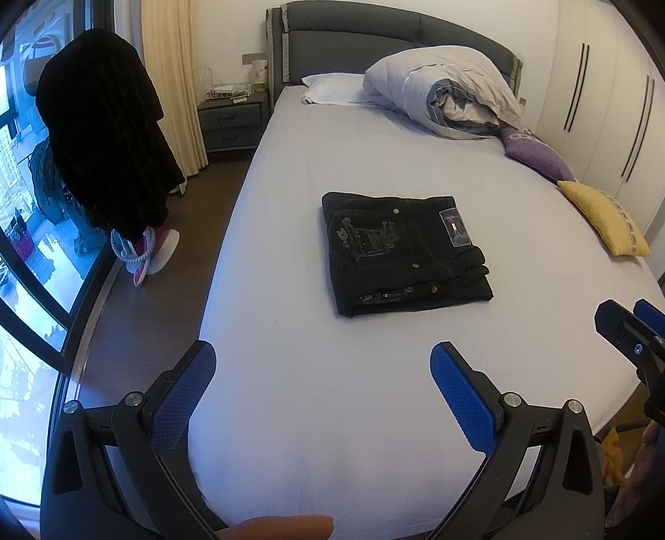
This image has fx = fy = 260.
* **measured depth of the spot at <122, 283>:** 1009 millimeters
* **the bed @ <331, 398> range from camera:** 310 millimeters
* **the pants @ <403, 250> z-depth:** 436 millimeters
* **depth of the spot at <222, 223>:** 1297 millimeters
